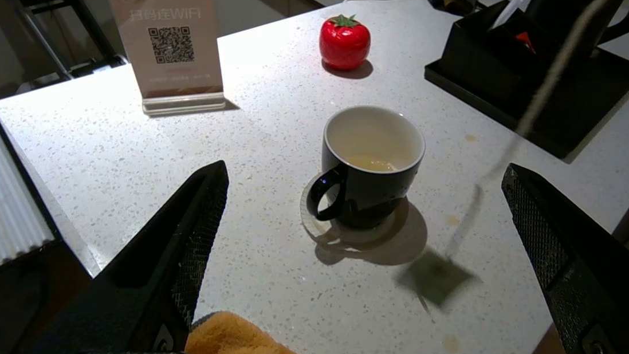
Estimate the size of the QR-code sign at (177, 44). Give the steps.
Real size ≈ 4.4 cm
Endpoints: (152, 46), (192, 43)
Apparent size = √((192 − 152)² + (46 − 43)²) = 40 px
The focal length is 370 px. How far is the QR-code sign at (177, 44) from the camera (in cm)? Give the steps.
Distance from the camera = focal length × real size / apparent size = 370 × 4.4 / 40 = 40.7 cm
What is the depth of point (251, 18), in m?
1.09
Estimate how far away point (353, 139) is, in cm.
37.6
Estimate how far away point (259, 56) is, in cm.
58.2
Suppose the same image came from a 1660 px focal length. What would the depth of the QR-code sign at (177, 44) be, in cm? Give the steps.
Distance from the camera = focal length × real size / apparent size = 1660 × 4.4 / 40 = 182.6 cm
